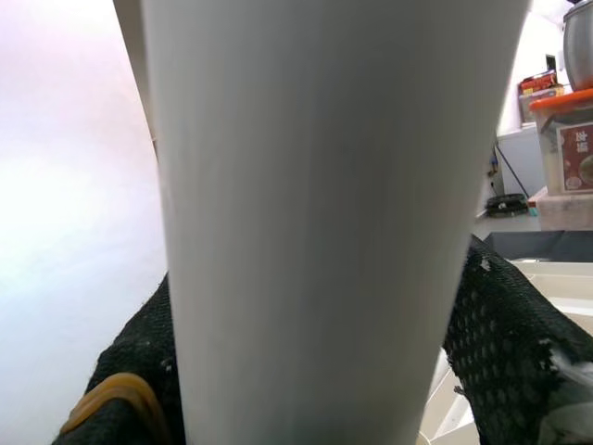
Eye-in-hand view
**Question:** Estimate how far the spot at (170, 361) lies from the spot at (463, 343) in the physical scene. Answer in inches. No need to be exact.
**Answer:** 2 in

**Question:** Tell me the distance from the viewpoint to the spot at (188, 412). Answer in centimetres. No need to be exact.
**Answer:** 6 cm

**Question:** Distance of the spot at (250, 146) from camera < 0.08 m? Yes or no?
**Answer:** yes

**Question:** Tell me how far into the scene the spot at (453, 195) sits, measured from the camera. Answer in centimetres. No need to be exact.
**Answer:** 5 cm

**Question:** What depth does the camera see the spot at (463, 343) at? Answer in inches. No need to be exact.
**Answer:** 3 in

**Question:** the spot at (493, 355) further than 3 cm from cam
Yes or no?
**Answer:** yes

